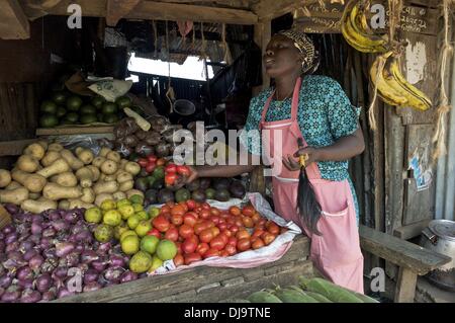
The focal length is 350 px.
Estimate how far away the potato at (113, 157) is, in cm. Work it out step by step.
Edge pixels: (106, 156), (120, 156)
Actual size ≈ 12.4 cm
Apparent size = 120 - 106 = 14 px
Depth = focal length * actual size / apparent size = 350 * 12.4 / 14 = 310.0 cm
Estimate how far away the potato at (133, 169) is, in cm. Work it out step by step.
Edge pixels: (125, 163), (139, 172)
Actual size ≈ 13.6 cm
Apparent size = sqrt((139 - 125)^2 + (172 - 163)^2) = 17 px
Depth = focal length * actual size / apparent size = 350 * 13.6 / 17 = 280.0 cm
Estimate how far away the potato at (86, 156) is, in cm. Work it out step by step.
Edge pixels: (75, 153), (93, 153)
Actual size ≈ 15.4 cm
Apparent size = 93 - 75 = 18 px
Depth = focal length * actual size / apparent size = 350 * 15.4 / 18 = 299.4 cm
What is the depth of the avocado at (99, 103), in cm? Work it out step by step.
Edge pixels: (92, 97), (102, 106)
Actual size ≈ 13.5 cm
Apparent size = sqrt((102 - 92)^2 + (106 - 97)^2) = 13 px
Depth = focal length * actual size / apparent size = 350 * 13.5 / 13 = 363.5 cm
